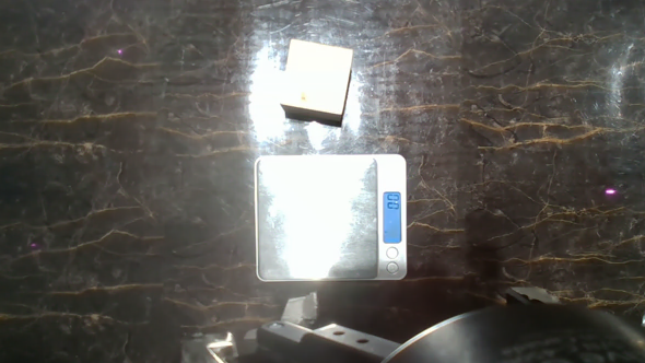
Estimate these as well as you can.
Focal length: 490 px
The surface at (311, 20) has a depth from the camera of 42.2 cm.
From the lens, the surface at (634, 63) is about 42.1 cm away.
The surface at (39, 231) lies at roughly 42.6 cm from the camera.
